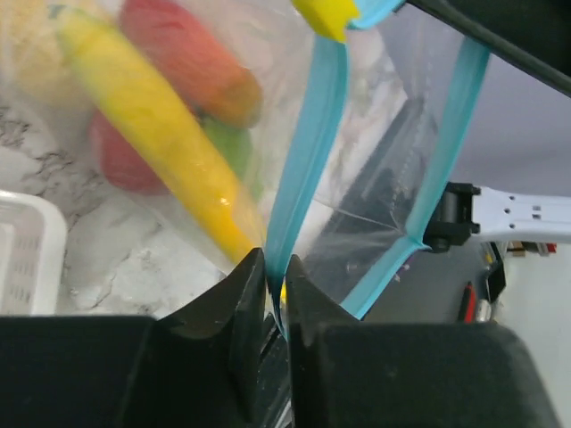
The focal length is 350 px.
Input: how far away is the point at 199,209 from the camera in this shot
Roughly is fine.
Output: 20 cm.
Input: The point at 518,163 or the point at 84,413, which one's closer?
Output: The point at 84,413.
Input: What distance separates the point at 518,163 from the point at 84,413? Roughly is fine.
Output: 81 cm.
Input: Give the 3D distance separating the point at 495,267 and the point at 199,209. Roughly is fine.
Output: 92 cm.
